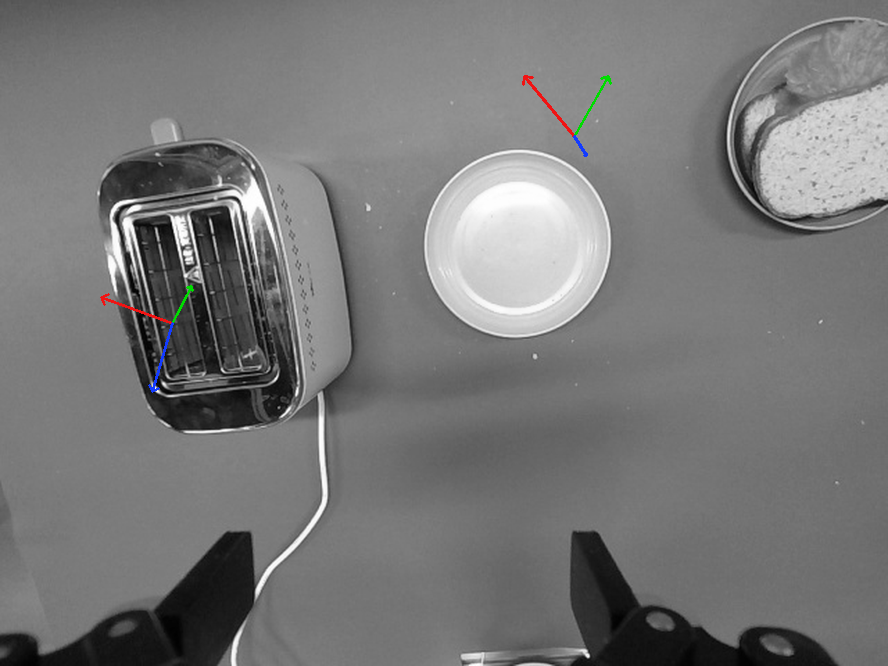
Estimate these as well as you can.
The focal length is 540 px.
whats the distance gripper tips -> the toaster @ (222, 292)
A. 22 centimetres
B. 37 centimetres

B

